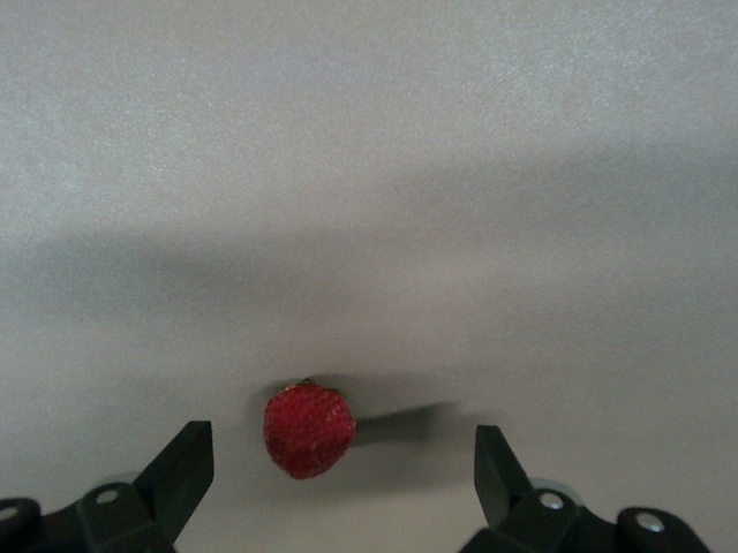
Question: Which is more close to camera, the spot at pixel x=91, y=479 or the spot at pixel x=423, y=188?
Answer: The spot at pixel x=423, y=188.

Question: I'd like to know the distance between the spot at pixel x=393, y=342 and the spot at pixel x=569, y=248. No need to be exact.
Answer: Around 68 millimetres.

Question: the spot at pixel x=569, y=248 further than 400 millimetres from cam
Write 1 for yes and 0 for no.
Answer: 0

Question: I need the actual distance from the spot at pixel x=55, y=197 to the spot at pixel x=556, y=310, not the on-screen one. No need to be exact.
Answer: Around 176 millimetres.

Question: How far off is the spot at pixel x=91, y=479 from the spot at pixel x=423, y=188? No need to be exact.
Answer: Around 174 millimetres.

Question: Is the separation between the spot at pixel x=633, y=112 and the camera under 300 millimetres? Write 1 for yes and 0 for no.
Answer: 1

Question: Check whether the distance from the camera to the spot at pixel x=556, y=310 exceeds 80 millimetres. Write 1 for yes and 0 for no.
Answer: 1

